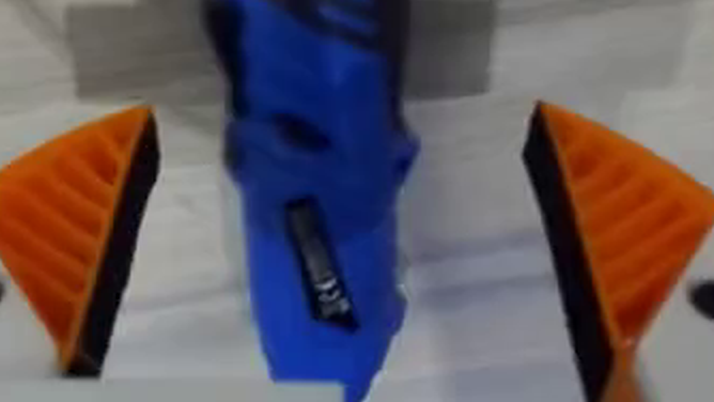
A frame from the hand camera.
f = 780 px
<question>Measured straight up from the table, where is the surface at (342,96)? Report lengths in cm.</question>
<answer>3.9</answer>
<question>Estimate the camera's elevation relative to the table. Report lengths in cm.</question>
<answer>21.7</answer>
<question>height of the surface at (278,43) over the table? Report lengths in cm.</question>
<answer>3.6</answer>
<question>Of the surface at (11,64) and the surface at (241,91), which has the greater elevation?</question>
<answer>surface at (241,91)</answer>
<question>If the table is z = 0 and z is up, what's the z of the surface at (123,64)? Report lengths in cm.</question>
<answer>0.0</answer>
